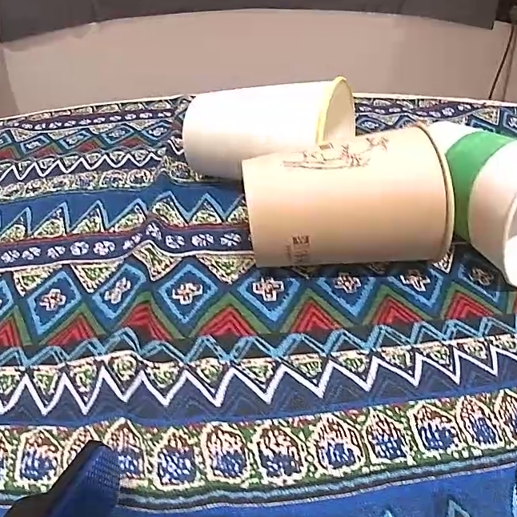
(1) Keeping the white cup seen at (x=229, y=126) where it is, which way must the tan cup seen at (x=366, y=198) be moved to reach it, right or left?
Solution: left
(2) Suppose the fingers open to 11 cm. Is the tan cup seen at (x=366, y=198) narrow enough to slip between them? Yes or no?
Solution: yes
